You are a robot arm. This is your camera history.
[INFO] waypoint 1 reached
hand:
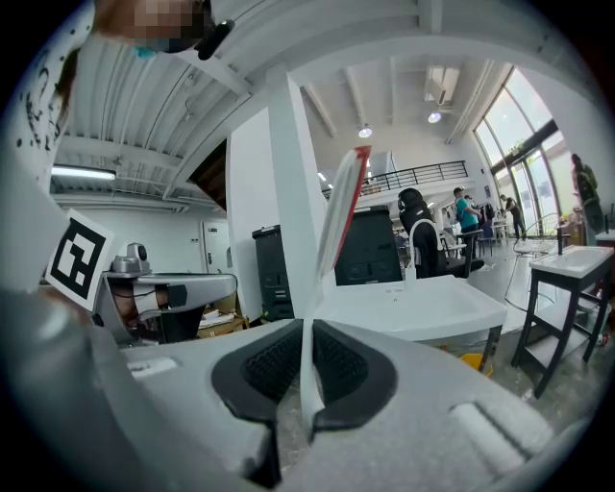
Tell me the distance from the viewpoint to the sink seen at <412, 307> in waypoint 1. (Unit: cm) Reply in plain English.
The estimated depth of the sink seen at <412, 307> in waypoint 1 from the camera is 47 centimeters.
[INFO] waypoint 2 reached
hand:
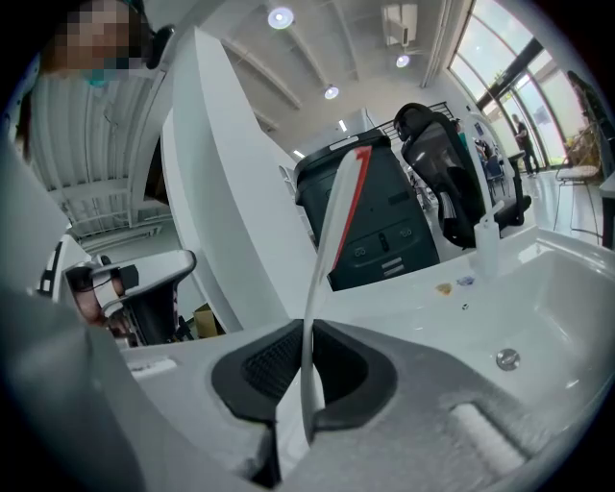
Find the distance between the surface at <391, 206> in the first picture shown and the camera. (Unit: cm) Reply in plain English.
The distance from the camera to the surface at <391, 206> in the first picture shown is 500 centimeters.
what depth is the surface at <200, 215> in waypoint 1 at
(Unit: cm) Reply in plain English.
The camera is separated from the surface at <200, 215> in waypoint 1 by 342 centimeters.
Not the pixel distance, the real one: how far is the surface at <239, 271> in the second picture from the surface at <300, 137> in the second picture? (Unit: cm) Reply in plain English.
The vector from the surface at <239, 271> in the second picture to the surface at <300, 137> in the second picture has a length of 625 centimeters.
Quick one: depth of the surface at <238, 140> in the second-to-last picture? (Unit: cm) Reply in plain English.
The camera is separated from the surface at <238, 140> in the second-to-last picture by 143 centimeters.
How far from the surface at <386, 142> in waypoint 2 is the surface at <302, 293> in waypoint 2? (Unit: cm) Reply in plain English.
The 3D distance between the surface at <302, 293> in waypoint 2 and the surface at <386, 142> in waypoint 2 comes to 73 centimeters.
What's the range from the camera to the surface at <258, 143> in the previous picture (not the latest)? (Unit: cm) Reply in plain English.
The depth of the surface at <258, 143> in the previous picture (not the latest) is 170 centimeters.
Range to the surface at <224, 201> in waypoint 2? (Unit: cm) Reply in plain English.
The camera is separated from the surface at <224, 201> in waypoint 2 by 27 centimeters.
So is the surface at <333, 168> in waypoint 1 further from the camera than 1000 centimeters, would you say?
No
